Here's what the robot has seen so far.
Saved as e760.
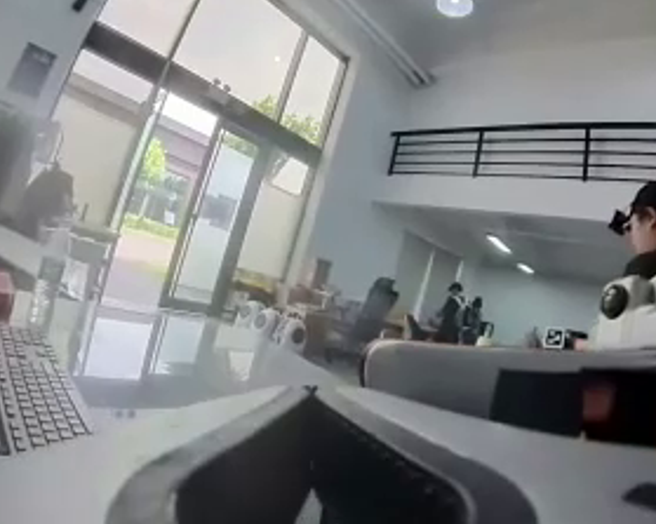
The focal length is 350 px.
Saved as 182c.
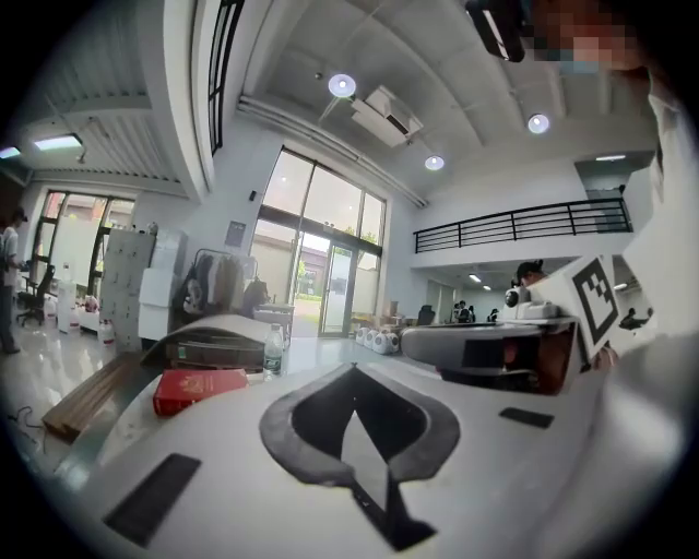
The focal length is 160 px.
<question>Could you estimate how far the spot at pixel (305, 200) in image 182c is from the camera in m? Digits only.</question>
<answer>3.7</answer>
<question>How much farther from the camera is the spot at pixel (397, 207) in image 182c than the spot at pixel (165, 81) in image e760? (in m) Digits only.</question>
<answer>1.7</answer>
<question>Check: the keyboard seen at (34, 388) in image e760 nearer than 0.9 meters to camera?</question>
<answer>Yes.</answer>
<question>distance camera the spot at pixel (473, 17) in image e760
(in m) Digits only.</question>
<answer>5.2</answer>
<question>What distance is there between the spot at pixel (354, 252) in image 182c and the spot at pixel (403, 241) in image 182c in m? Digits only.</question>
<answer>1.9</answer>
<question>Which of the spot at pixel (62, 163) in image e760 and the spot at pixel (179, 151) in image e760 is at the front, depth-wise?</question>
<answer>spot at pixel (62, 163) in image e760</answer>
